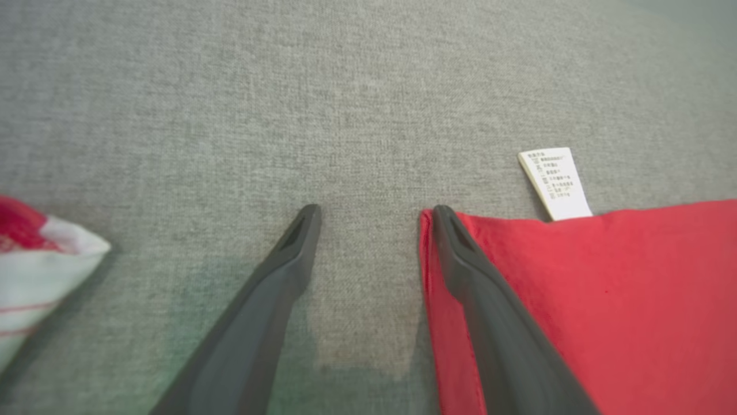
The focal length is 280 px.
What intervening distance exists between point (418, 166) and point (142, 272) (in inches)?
3.63

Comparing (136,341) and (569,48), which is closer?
(136,341)

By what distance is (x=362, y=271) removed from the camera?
0.089m

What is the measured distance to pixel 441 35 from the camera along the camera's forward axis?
0.127m

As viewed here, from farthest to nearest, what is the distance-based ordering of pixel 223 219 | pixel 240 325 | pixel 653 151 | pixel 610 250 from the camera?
pixel 653 151 > pixel 610 250 > pixel 223 219 > pixel 240 325

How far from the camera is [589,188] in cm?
11.9

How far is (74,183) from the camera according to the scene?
3.08 inches

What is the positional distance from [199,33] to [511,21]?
0.146m

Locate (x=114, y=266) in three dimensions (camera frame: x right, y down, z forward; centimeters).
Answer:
(-7.1, 1.9, 7.5)

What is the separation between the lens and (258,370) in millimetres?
61

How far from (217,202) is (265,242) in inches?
0.76

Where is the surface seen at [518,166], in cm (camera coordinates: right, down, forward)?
(6.1, -1.3, 11.4)

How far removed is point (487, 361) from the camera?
0.062 meters

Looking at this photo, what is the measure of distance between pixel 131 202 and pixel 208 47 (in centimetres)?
6.0

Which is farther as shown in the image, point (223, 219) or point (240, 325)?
point (223, 219)

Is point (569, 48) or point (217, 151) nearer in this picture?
point (217, 151)

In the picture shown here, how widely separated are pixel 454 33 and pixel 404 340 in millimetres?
132

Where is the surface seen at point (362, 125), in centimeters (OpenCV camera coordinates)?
(-0.2, -2.7, 10.3)

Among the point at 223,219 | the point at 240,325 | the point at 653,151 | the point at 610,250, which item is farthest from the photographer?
the point at 653,151

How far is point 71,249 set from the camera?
0.063m

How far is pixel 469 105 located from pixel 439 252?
2.59 inches

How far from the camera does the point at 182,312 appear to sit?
76mm

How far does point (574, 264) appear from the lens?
0.346 ft
